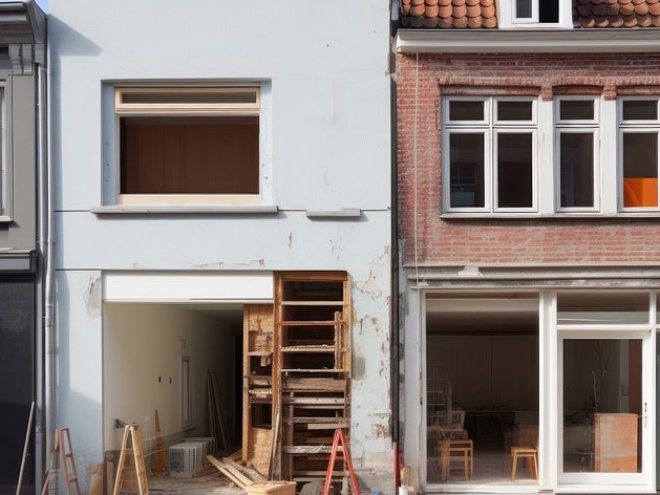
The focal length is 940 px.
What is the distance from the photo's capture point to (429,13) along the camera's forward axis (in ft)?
45.3

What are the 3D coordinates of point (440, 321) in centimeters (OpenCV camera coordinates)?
(162, 109, 1376)

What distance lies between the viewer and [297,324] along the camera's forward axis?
1325 centimetres

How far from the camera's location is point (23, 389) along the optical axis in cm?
1351

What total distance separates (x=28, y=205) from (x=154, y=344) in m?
3.20

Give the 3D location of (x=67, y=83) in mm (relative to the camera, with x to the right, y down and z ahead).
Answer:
(-3748, -2353, 13676)

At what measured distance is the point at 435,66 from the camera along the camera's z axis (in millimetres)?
13324

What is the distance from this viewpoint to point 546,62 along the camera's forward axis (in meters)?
13.2

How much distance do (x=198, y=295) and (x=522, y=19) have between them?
240 inches

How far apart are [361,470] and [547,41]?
6513 millimetres

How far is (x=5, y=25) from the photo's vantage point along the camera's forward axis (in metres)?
13.4

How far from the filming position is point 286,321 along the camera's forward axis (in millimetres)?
13428

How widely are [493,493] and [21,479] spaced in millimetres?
6540

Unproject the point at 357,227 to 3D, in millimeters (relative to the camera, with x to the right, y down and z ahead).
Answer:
(389, -290, 13317)

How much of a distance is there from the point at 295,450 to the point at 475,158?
484 centimetres

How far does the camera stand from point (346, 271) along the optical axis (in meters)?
13.3

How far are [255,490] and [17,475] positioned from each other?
3757 mm

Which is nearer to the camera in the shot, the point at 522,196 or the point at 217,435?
the point at 522,196

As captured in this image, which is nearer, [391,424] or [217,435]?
[391,424]

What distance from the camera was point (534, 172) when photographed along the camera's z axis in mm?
13331

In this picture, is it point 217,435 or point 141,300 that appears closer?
point 141,300
